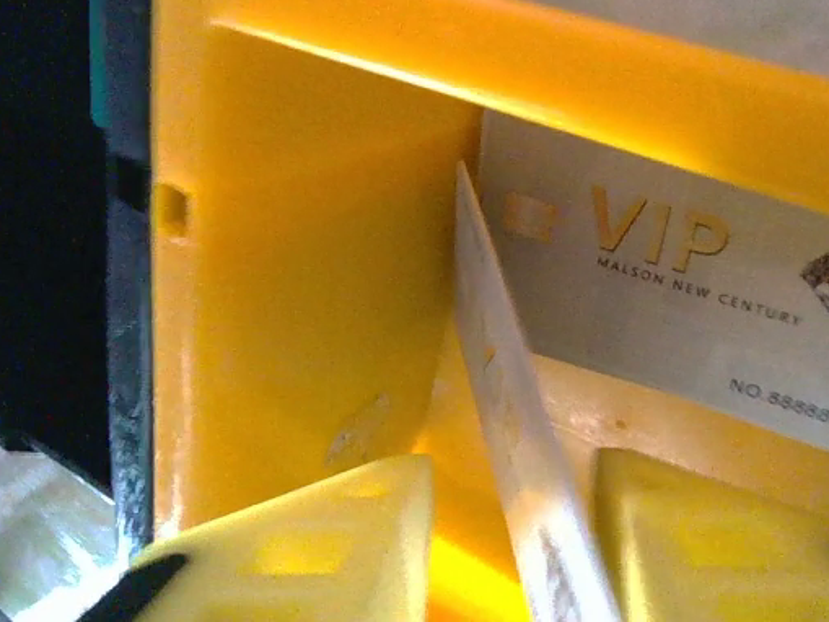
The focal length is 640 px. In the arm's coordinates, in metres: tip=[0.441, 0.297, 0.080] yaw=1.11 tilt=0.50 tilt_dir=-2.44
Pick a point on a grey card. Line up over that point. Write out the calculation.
Grey card: pixel (709, 280)
Where the gripper would land: (611, 356)
Error right in the image ≈ 0.019 m
Error up in the image ≈ 0.020 m
Image right, in the arm's axes = (cos(yaw), sin(yaw)) = (cos(1.11), sin(1.11)) = (0.445, 0.896)
Image up, in the arm's axes = (-sin(yaw), cos(yaw)) = (-0.896, 0.445)
Move = error right × image right + error up × image up = 0.019 × (0.445, 0.896) + 0.020 × (-0.896, 0.445) = (-0.009, 0.026) m
Target = tip + move = (0.441, 0.297) + (-0.009, 0.026) = (0.432, 0.323) m
Distance to move = √((-0.009)² + 0.026²) = 0.028 m
Lined up before moving (within 0.02 m)? 0.028 ≥ 0.02, so no
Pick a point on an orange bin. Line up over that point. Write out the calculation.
Orange bin: pixel (302, 215)
Where the gripper would land: (611, 356)
Error right in the image ≈ -0.034 m
Error up in the image ≈ 0.038 m
Image right, in the arm's axes = (cos(yaw), sin(yaw)) = (cos(1.11), sin(1.11)) = (0.445, 0.896)
Image up, in the arm's axes = (-sin(yaw), cos(yaw)) = (-0.896, 0.445)
Move = error right × image right + error up × image up = -0.034 × (0.445, 0.896) + 0.038 × (-0.896, 0.445) = (-0.049, -0.014) m
Target = tip + move = (0.441, 0.297) + (-0.049, -0.014) = (0.392, 0.283) m
Distance to move = √((-0.049)² + (-0.014)²) = 0.051 m
Lined up before moving (within 0.02 m)? 0.051 ≥ 0.02, so no
